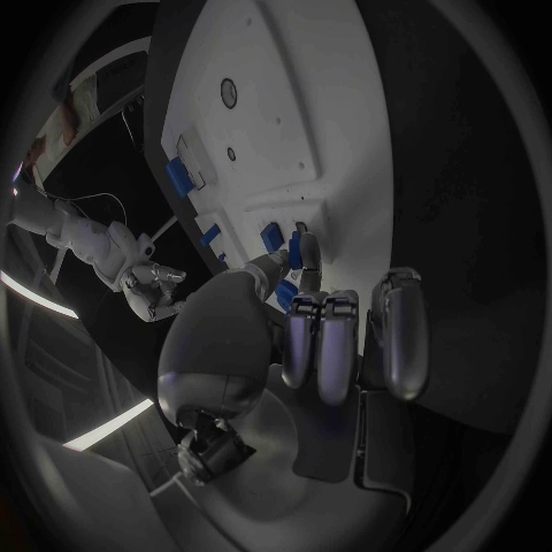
| distance camera to the spot at pixel (201, 124) (cm) | 14.8 |
| the spot at pixel (142, 281) camera distance (cm) | 26.3 |
| measured depth of the spot at pixel (330, 131) (cm) | 8.2 |
